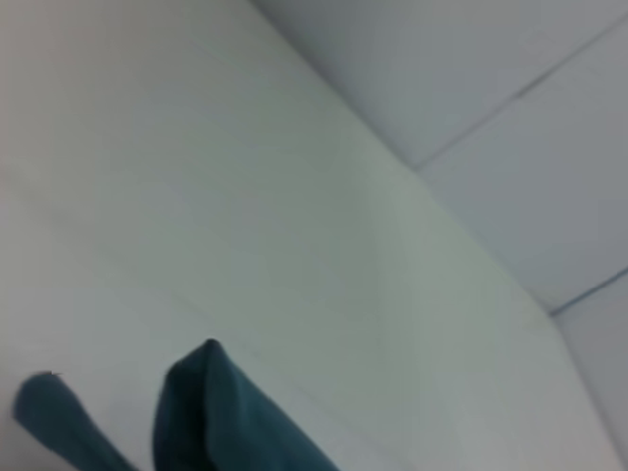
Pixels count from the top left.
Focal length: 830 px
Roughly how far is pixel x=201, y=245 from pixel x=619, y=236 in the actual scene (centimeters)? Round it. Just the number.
91
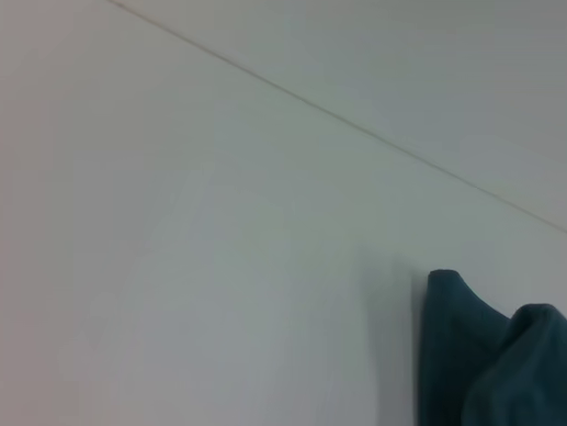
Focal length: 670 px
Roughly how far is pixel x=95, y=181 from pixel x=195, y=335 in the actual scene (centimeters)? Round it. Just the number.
7
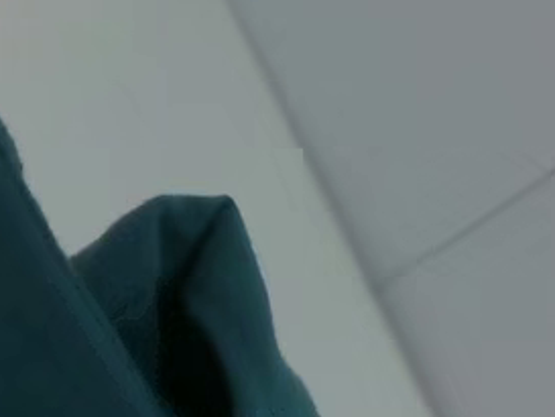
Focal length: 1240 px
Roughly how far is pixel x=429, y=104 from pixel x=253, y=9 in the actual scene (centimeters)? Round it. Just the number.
22
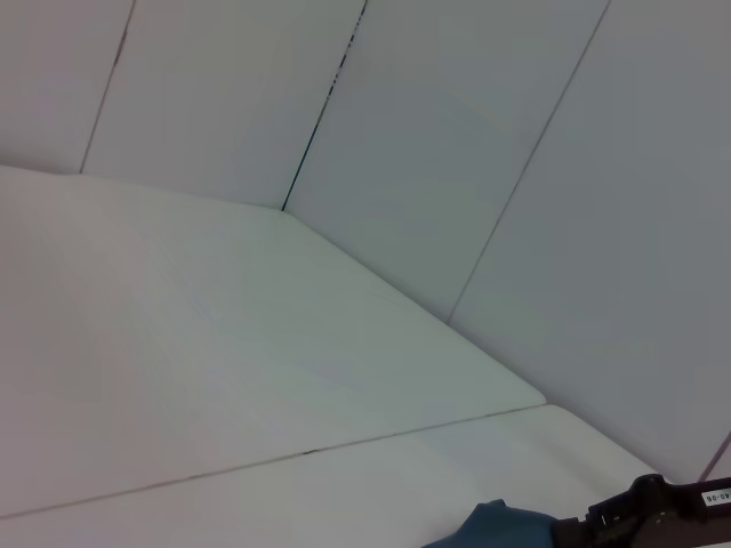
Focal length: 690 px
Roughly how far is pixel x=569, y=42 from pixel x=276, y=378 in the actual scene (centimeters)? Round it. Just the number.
62
